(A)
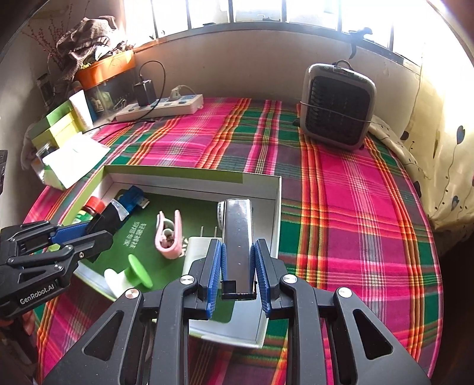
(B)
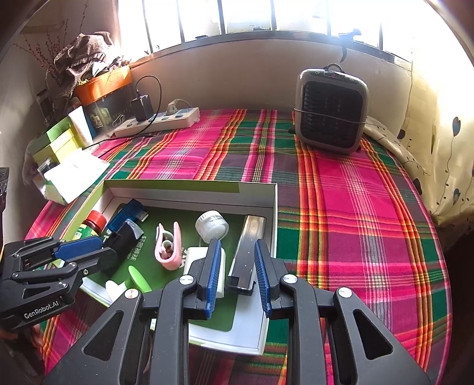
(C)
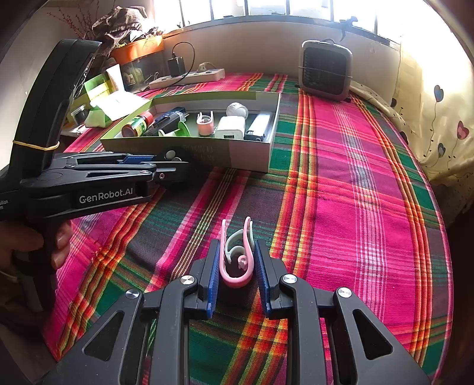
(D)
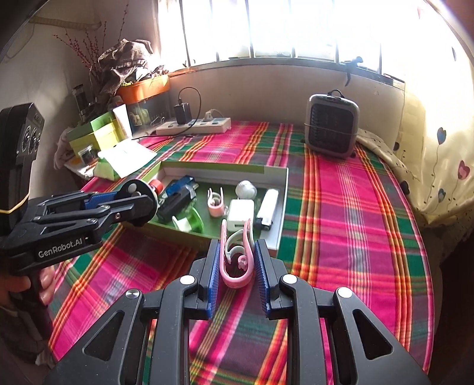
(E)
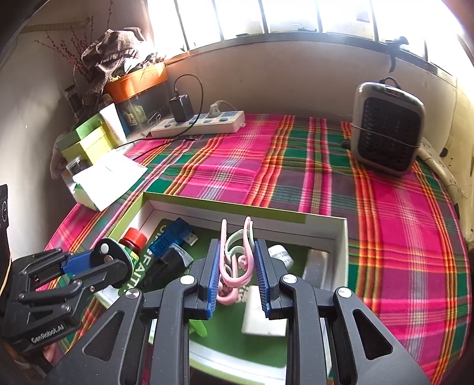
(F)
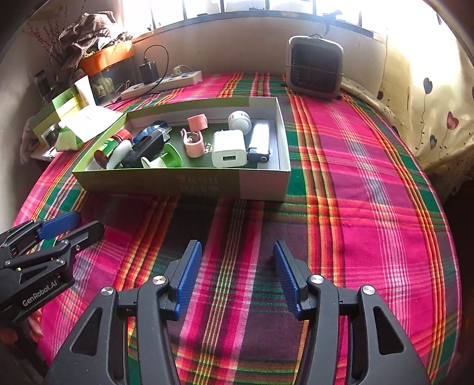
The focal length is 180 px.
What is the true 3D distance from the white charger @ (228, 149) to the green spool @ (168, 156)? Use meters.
0.057 meters

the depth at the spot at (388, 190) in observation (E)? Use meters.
0.194 meters

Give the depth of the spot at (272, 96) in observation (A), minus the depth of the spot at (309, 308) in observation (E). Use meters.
0.373 meters

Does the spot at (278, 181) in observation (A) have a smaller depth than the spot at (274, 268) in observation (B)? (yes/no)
no

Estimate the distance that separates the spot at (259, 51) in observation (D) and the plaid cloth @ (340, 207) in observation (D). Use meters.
0.558 meters

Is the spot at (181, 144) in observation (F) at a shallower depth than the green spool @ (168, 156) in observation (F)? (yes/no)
no

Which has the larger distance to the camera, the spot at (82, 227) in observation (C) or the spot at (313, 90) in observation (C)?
the spot at (313, 90) in observation (C)

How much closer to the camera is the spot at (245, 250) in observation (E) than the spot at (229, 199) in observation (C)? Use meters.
0.047 meters

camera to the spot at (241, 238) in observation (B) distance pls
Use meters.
0.165 meters

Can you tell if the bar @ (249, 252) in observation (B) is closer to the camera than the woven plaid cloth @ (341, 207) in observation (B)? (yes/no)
yes

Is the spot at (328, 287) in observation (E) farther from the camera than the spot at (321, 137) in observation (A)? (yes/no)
no

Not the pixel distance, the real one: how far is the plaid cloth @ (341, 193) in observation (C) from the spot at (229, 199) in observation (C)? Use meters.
0.107 meters

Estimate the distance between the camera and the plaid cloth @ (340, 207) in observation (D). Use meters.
0.248 meters

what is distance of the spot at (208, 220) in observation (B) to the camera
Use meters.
0.161 meters

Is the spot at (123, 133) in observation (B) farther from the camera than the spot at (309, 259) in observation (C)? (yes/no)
yes

